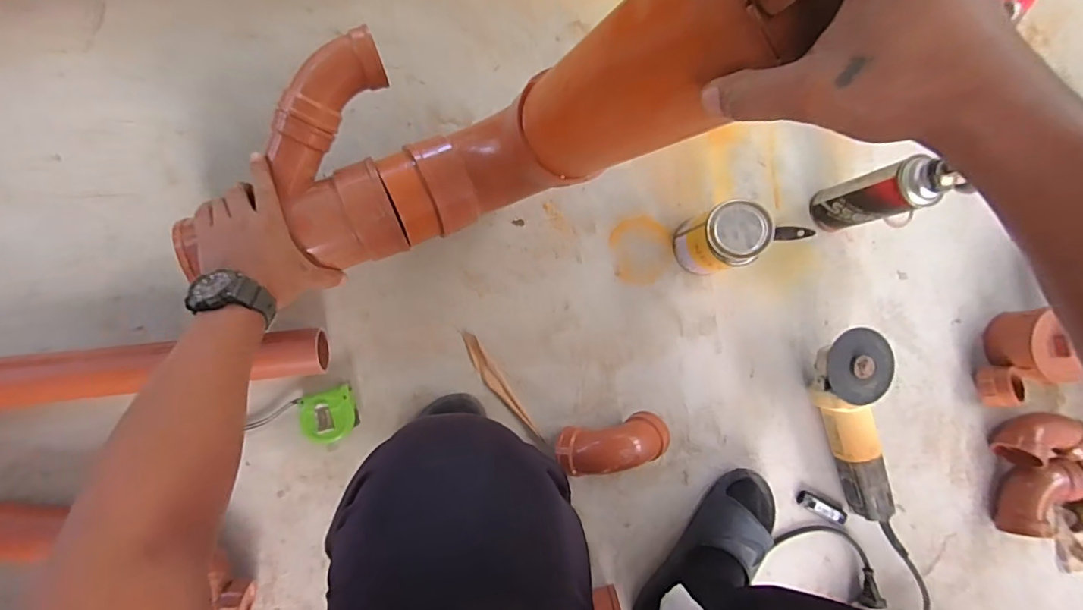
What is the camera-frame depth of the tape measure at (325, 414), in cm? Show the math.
Edge pixels: (300, 425), (357, 407)
True size parallel to the image plane ≈ 7.5 cm
Size in pixels = √((357 − 300)² + (425 − 407)²) = 60 px
Focal length ≈ 500 px
Distance = focal length × true size / size in pixels = 500 × 7.5 / 60 = 62.5 cm
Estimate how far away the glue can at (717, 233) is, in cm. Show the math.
Edge pixels: (677, 263), (770, 216)
True size parallel to the image plane ≈ 13.9 cm
Size in pixels = √((770 − 677)² + (263 − 216)²) = 104 px
Distance = focal length × true size / size in pixels = 500 × 13.9 / 104 = 66.8 cm
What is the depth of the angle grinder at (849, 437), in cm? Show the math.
Edge pixels: (865, 327), (865, 519)
True size parallel to the image plane ≈ 27.0 cm
Size in pixels = 519 − 327 = 192 px
Distance = focal length × true size / size in pixels = 500 × 27.0 / 192 = 70.3 cm
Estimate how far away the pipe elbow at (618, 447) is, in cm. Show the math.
Edge pixels: (556, 456), (669, 432)
True size parallel to the image plane ≈ 15.2 cm
Size in pixels = √((669 − 556)² + (456 − 432)²) = 116 px
Distance = focal length × true size / size in pixels = 500 × 15.2 / 116 = 65.5 cm
